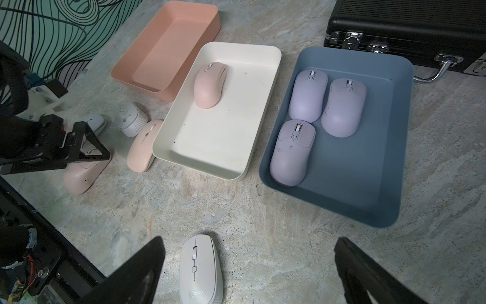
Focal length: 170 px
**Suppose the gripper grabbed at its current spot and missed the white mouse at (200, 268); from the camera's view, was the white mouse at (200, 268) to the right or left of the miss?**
left

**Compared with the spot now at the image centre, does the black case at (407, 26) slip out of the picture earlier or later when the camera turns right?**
later

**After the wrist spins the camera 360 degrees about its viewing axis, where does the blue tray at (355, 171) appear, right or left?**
right

